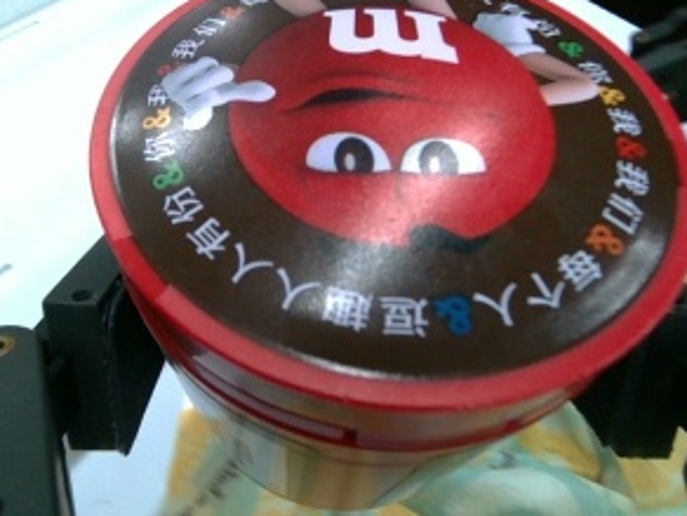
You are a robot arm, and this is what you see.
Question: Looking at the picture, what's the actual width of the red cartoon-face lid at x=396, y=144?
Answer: Side to side, the width of the red cartoon-face lid at x=396, y=144 is about 3.9 centimetres.

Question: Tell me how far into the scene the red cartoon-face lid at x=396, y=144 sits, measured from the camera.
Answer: The red cartoon-face lid at x=396, y=144 lies at roughly 6.0 centimetres from the camera.

